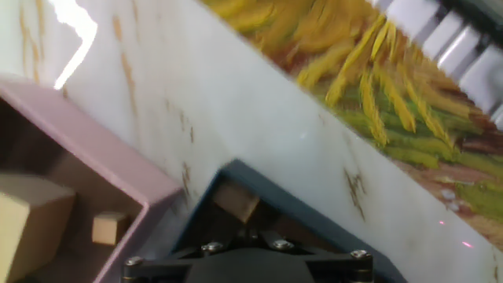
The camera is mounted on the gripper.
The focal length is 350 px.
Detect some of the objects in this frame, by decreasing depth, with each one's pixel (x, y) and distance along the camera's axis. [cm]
wooden block: [108, 227], 28.1 cm
colorful painting: [354, 60], 28.1 cm
wooden block: [231, 196], 26.8 cm
wooden block: [35, 211], 25.4 cm
pink box: [108, 172], 23.0 cm

